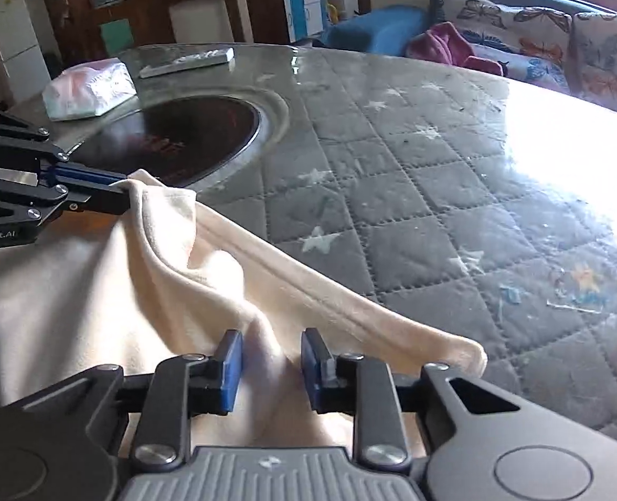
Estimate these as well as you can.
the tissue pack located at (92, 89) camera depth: 42.1 cm
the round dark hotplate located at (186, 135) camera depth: 36.9 cm
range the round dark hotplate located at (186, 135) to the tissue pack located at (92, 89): 19.0 cm
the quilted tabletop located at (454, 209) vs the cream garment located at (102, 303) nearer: the cream garment
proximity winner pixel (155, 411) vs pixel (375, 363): pixel (155, 411)
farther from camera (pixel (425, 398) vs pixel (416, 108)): pixel (416, 108)
